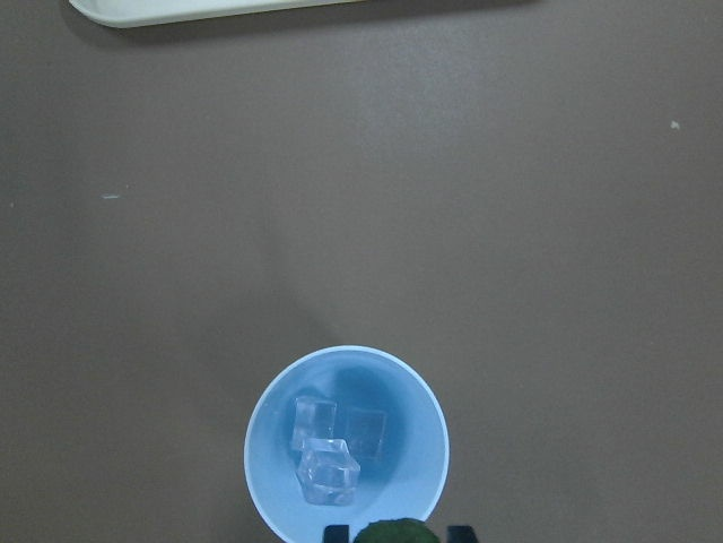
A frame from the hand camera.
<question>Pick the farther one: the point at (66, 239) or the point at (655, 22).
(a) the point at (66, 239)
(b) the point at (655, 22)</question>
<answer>b</answer>
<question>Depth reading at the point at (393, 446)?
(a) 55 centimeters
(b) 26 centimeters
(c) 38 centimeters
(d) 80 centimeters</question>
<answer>b</answer>
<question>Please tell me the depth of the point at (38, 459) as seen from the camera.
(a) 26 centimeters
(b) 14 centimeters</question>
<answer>a</answer>
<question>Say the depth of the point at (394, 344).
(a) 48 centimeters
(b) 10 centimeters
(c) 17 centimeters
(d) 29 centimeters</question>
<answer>d</answer>
